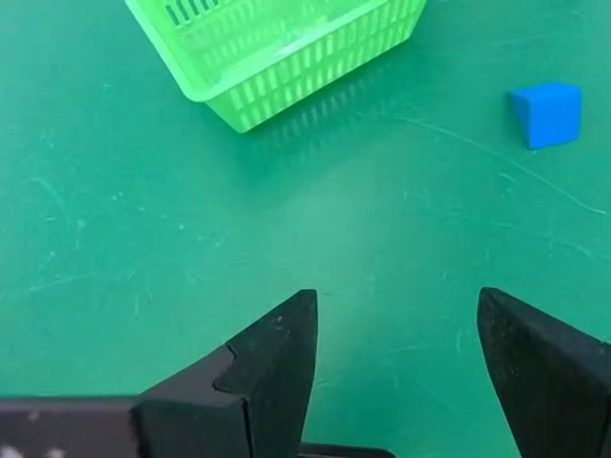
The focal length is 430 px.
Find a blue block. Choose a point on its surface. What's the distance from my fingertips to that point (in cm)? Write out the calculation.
Where the fingertips would meet: at (397, 313), depth ≈ 11.0 cm
Blue block: at (547, 104), depth ≈ 22.9 cm
Ahead = object depth − fingertip depth = 22.9 − 11.0 = 11.9 cm
Right of the fingertips ≈ 9.3 cm
Down from the fingertips ≈ -9.3 cm
Straight-line distance = √(ahead² + right² + down²) = √(11.9² + 9.3² + (-9.3)²) = 17.7 cm
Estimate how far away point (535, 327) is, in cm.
8.0
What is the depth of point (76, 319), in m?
0.21
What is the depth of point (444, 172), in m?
0.24
